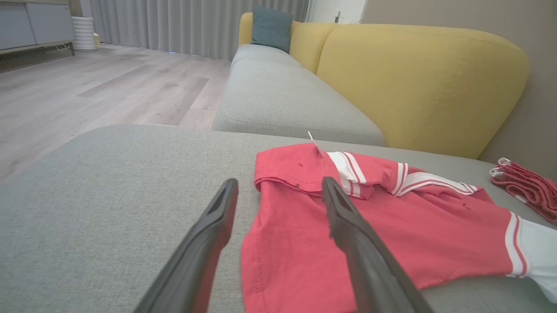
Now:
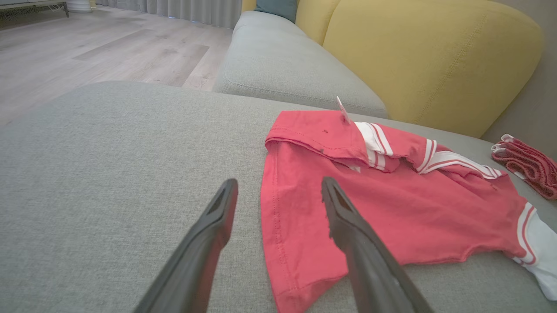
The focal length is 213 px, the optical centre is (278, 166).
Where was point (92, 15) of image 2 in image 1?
[97, 53]
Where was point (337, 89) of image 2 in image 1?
[333, 119]
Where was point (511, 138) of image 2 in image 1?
[507, 161]
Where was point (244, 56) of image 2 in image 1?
[242, 91]
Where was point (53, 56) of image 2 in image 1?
[58, 94]
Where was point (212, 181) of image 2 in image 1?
hidden
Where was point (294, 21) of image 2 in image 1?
[288, 51]
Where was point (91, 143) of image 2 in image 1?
[95, 197]
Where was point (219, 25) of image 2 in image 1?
[218, 57]
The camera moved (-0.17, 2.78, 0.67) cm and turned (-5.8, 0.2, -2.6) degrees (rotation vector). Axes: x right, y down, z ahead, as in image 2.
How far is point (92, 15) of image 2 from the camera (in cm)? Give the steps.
In image 1: (97, 53)
Lens distortion: too large to triangulate
Depth ≈ 228.0 cm
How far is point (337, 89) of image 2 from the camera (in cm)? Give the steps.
In image 1: (333, 119)
Lens distortion: small
Without the rotation = (333, 119) rotated by (5.8, -0.2, 2.6) degrees = (336, 98)
Disparity in y = 98 − 89 = 9 px, too small to triangulate
Depth ≈ 66.0 cm
